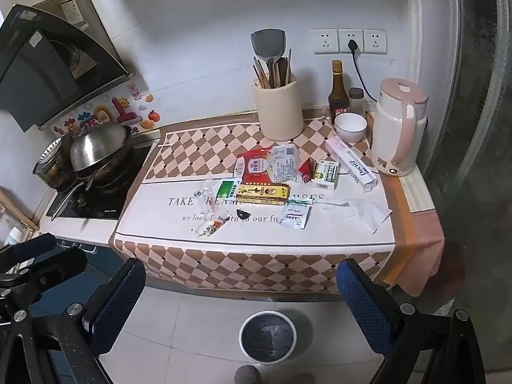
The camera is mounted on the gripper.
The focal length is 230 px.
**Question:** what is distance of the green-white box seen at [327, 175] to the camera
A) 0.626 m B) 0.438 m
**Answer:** A

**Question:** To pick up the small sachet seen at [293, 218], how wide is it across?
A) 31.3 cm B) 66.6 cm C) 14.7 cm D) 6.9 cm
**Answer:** D

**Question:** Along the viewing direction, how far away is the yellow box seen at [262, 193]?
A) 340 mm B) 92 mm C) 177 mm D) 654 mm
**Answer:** D

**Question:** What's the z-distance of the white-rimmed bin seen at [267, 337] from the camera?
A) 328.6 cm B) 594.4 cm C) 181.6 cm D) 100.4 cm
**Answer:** D

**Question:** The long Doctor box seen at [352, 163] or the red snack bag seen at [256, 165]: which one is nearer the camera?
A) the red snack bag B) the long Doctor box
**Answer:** B

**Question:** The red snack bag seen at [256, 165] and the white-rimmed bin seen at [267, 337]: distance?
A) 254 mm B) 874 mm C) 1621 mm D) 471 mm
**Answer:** B

